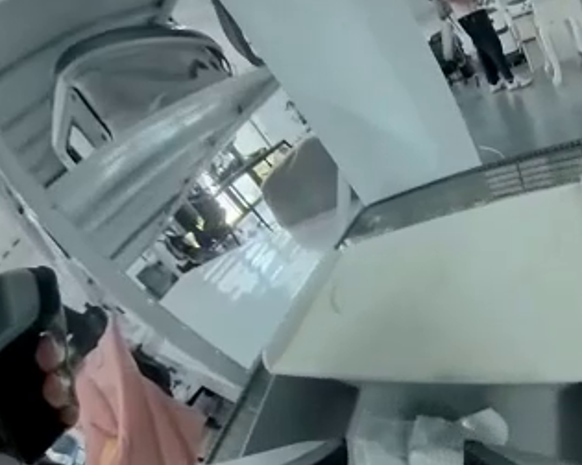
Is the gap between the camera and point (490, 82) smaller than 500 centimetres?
yes
